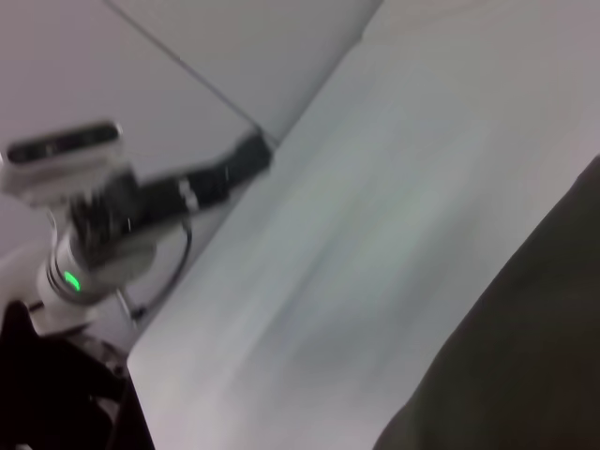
(1) I need to know if the spot at (556, 145) is closer than 23 centimetres to the camera. True or false?
Solution: False
(2) Tell me the distance from the viewpoint to the spot at (401, 393). Report lengths in centimeters. Number only.
Solution: 36.2
(3) The spot at (150, 69) closer than the spot at (539, 112)? True or false?
Solution: False
